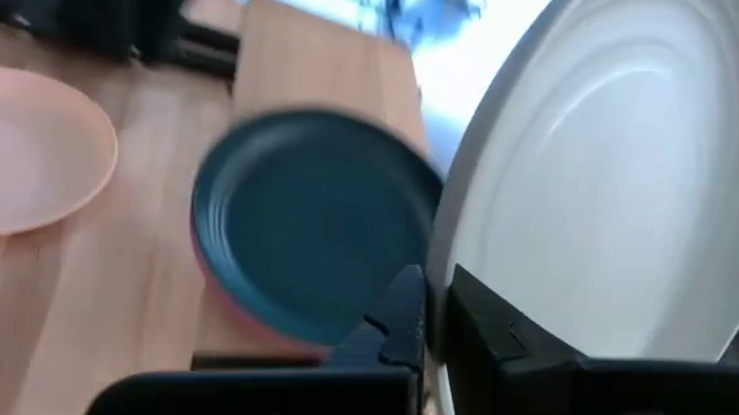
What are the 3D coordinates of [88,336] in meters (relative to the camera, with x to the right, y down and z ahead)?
(-0.237, 0.109, 0.364)

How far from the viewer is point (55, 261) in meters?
0.38

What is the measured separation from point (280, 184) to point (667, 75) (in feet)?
0.78

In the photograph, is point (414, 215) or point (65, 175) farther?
point (65, 175)

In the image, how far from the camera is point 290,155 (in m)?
0.32

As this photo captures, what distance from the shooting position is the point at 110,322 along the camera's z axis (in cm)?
37.6

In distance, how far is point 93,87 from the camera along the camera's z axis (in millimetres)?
490

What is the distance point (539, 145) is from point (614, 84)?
36 millimetres

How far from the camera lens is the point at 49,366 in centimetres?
34.4

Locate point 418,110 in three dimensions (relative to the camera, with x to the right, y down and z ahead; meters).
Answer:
(0.055, -0.108, 0.469)

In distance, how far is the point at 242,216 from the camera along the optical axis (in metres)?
0.28

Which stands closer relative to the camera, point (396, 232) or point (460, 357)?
point (460, 357)

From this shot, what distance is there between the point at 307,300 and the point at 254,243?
0.05m

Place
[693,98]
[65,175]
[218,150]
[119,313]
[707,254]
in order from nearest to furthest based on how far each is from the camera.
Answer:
[693,98]
[707,254]
[218,150]
[119,313]
[65,175]

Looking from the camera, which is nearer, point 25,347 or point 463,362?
point 463,362

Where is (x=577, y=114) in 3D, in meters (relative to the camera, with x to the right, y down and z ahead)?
(0.065, -0.029, 0.127)

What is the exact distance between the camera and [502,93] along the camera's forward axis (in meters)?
0.09

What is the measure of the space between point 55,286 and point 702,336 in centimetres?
46.4

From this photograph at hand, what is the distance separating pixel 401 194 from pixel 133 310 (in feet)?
0.87

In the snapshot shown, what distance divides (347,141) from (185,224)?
21.8cm

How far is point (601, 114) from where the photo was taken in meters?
0.13

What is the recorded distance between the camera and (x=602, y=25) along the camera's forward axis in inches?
4.52

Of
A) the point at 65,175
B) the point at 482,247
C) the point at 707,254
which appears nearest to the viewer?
the point at 482,247
